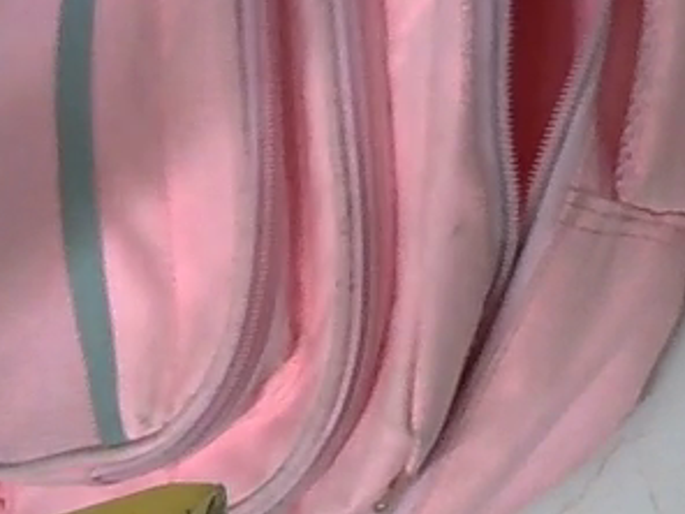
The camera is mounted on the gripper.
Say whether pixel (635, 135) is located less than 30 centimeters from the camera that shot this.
Yes.
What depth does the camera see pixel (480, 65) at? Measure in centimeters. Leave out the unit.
19.9
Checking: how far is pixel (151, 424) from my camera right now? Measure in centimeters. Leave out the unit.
23.8
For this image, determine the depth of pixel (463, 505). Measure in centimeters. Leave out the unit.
25.0
